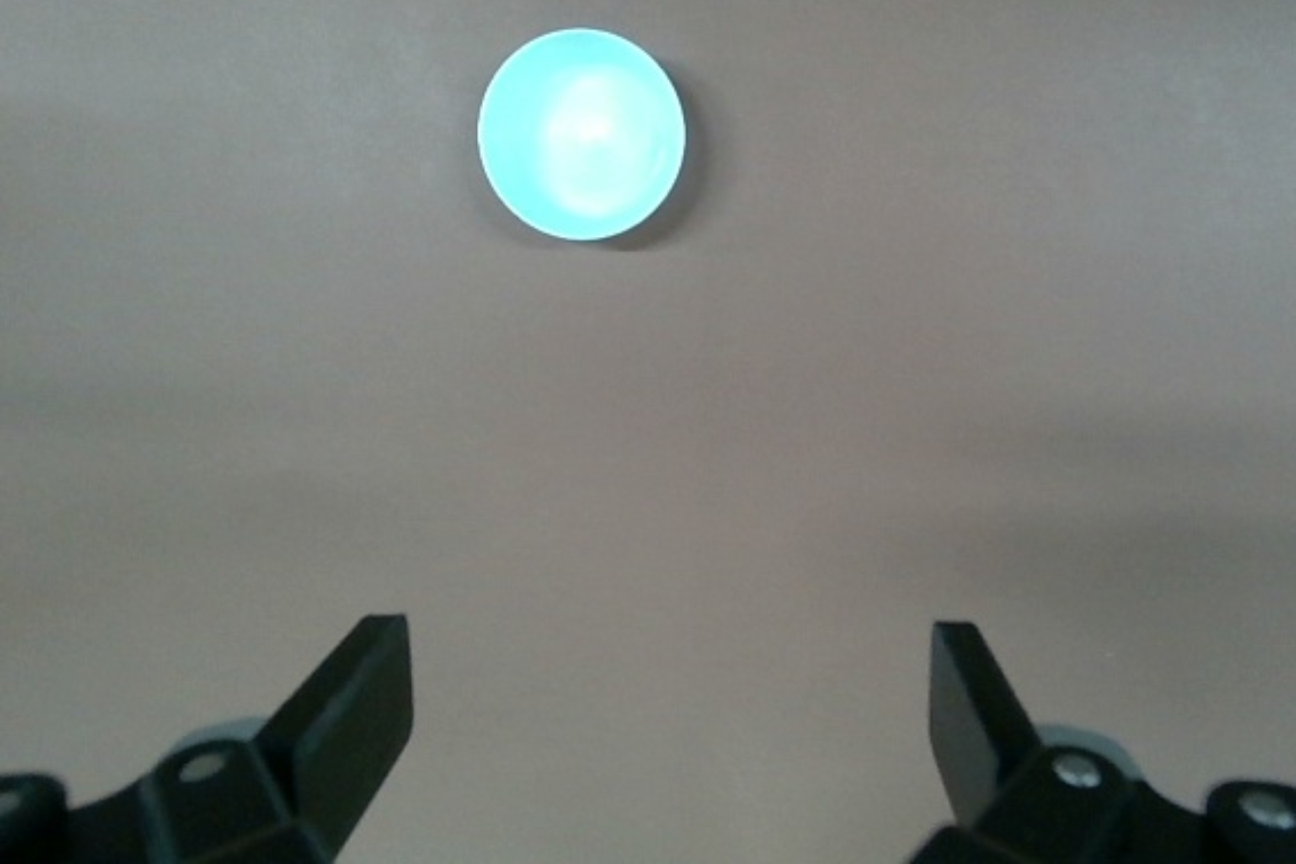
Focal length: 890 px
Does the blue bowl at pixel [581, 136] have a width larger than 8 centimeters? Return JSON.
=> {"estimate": true}
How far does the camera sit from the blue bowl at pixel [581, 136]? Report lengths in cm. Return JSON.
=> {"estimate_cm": 55}
